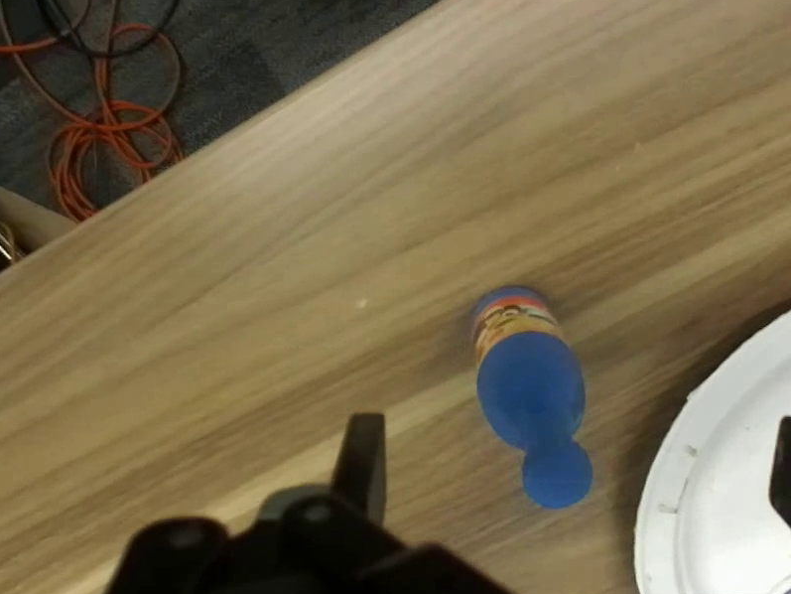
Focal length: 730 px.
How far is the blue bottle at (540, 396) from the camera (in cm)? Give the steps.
Real size ≈ 3.0 cm
Endpoints: (481, 406), (584, 389)
Apparent size = √((584 − 481)² + (406 − 389)²) = 104 px
Depth = focal length × real size / apparent size = 730 × 3.0 / 104 = 21.1 cm
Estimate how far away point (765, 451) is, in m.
0.30
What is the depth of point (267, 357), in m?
0.28
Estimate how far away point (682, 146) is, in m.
0.26
